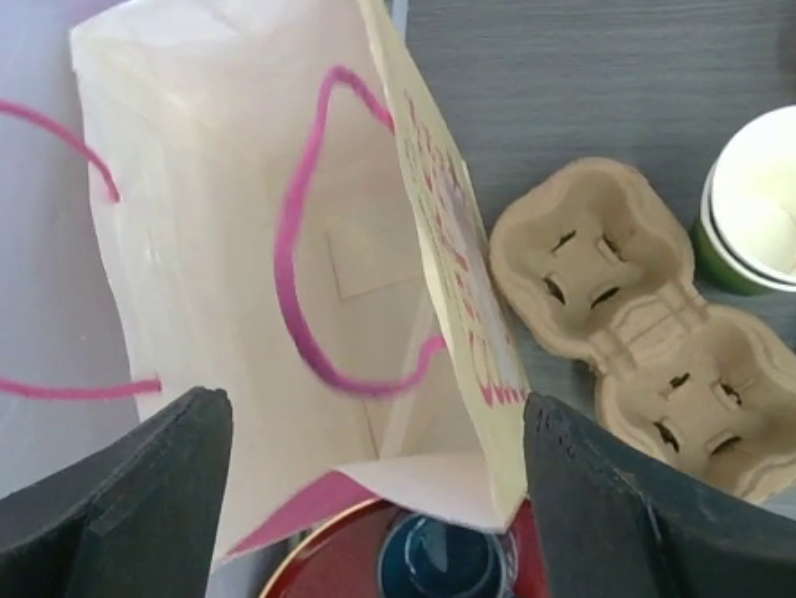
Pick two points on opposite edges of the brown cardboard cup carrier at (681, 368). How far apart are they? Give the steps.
Real size ≈ 21.2 cm
Edge pixels: (529, 191), (783, 488)
Size in the image = sqrt((783 - 529)^2 + (488 - 191)^2) = 391 px
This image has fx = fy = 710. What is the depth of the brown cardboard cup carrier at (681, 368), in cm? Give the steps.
Depth = focal length * real size / size in the image = 710 * 21.2 / 391 = 38.5 cm
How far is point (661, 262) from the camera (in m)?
0.414
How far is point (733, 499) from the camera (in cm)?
8.8
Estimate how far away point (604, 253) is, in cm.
45.0
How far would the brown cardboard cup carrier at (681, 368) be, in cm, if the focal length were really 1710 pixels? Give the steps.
Depth = focal length * real size / size in the image = 1710 * 21.2 / 391 = 92.7 cm
